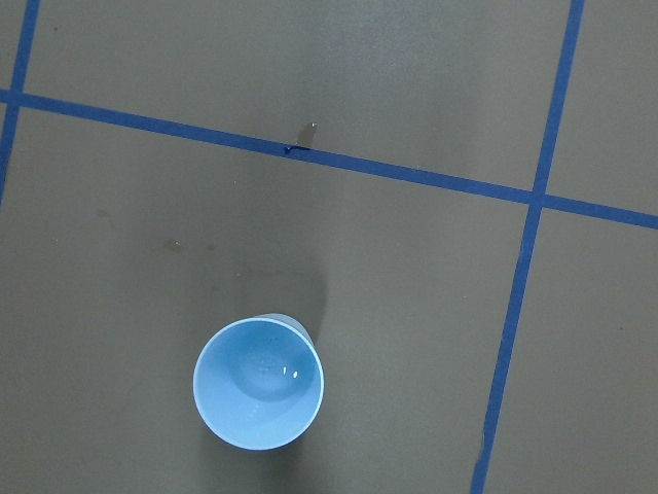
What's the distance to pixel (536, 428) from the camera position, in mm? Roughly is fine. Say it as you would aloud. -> three hundred fifty-nine millimetres
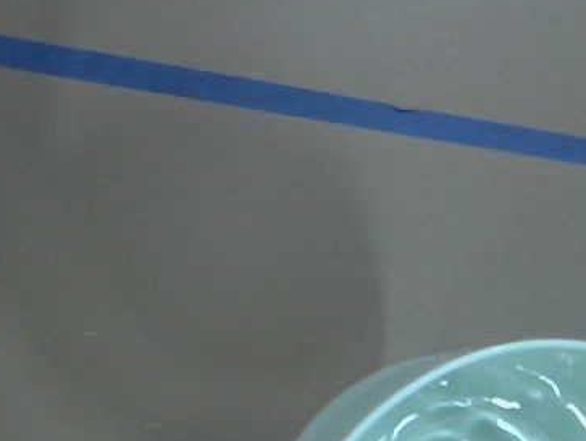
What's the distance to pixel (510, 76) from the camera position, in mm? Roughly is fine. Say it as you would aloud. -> two hundred seventy-five millimetres
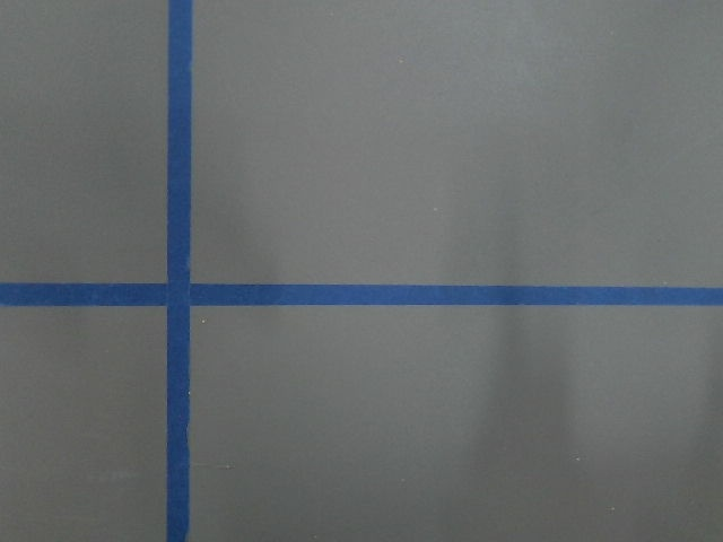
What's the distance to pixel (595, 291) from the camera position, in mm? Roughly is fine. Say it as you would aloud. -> two hundred seventy-nine millimetres
